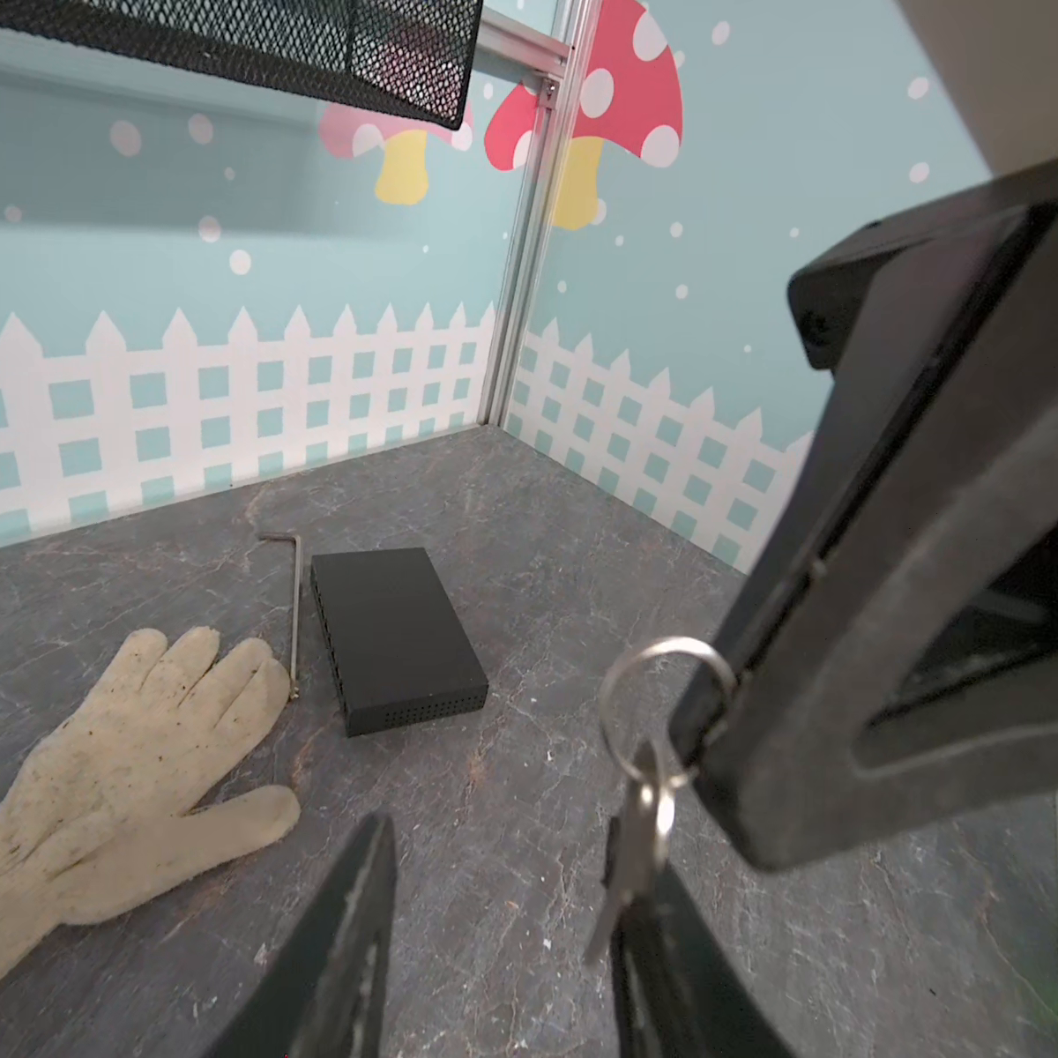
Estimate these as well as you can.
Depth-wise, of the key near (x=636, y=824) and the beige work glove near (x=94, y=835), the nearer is the key.
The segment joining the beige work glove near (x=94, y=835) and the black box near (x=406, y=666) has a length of 192 millimetres.
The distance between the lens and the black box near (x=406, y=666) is 420 millimetres.
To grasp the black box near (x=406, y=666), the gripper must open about 101 millimetres.
